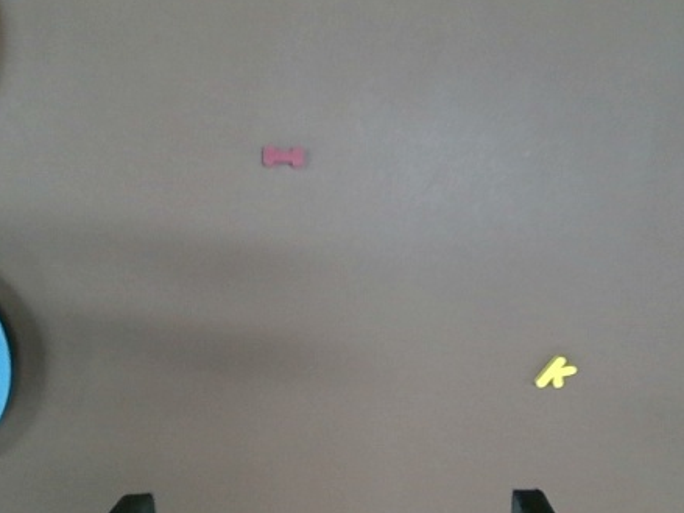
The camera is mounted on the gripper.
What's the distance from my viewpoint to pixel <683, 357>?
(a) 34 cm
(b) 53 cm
(b)
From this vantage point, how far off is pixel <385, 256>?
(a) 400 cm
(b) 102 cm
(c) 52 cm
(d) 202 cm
(c)
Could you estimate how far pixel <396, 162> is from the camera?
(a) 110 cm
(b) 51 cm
(b)
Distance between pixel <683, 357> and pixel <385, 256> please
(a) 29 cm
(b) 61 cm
(a)
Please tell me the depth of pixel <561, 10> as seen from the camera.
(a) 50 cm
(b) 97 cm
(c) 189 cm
(a)
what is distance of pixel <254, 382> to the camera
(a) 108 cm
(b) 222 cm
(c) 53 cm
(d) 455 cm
(c)
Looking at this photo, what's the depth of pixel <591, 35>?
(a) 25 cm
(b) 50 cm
(b)
